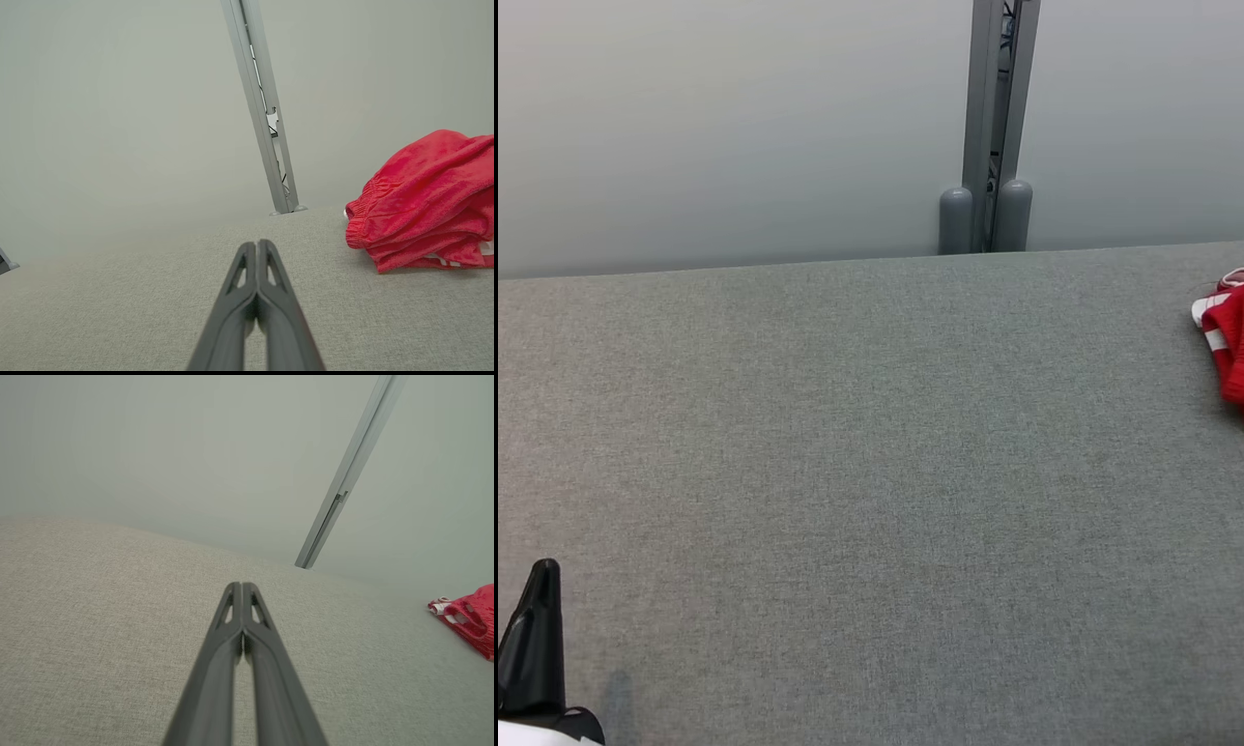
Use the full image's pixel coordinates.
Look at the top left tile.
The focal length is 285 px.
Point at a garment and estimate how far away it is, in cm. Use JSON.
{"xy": [453, 209], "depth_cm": 23.1}
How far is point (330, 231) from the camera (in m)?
0.38
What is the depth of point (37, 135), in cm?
76.1
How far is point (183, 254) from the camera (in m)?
0.42
